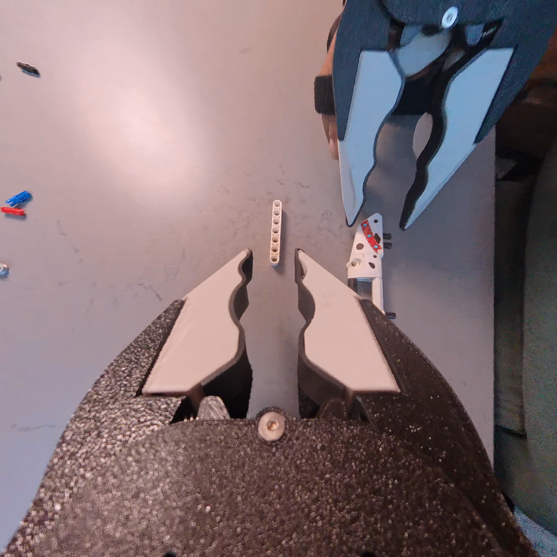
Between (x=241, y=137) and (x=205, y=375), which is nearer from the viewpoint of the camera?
(x=205, y=375)

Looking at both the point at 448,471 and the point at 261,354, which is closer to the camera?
the point at 448,471

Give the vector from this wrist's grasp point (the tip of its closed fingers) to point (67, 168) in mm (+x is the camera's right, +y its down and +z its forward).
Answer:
(-176, -77, 42)

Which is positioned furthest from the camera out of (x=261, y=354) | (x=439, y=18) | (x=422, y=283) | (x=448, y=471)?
(x=422, y=283)

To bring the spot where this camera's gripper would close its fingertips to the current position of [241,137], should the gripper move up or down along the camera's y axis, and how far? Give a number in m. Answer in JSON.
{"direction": "up", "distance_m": 0.116}

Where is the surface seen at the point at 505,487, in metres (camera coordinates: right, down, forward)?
(0.179, 0.165, 0.185)

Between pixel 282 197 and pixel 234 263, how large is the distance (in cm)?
10.8

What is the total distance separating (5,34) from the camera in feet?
0.726

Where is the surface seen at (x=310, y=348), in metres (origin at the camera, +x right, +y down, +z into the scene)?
(0.010, 0.023, 0.075)

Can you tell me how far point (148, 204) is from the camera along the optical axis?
19.3 centimetres

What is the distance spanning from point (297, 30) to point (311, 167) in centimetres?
16.8

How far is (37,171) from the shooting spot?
192mm

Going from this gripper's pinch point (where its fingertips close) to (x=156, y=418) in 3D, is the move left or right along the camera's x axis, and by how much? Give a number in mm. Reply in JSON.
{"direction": "left", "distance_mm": 30}

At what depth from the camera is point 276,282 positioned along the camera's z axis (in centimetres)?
18.7

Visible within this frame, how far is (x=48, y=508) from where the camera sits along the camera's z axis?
0.143 ft

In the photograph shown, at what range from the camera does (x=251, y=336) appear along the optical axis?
17.6cm

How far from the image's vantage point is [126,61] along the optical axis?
0.737ft

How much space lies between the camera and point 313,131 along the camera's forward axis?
0.223 m

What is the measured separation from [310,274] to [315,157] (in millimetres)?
153

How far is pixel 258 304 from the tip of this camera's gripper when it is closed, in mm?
48

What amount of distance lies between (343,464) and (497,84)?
0.610ft

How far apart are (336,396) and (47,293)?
214 mm

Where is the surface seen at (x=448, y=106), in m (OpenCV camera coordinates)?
(0.094, -0.095, 0.129)

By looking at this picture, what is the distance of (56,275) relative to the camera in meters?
0.175

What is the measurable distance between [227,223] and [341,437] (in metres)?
0.175

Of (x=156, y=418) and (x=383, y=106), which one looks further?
(x=383, y=106)

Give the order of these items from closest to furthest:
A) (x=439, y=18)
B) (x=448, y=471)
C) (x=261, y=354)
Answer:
(x=448, y=471) → (x=439, y=18) → (x=261, y=354)
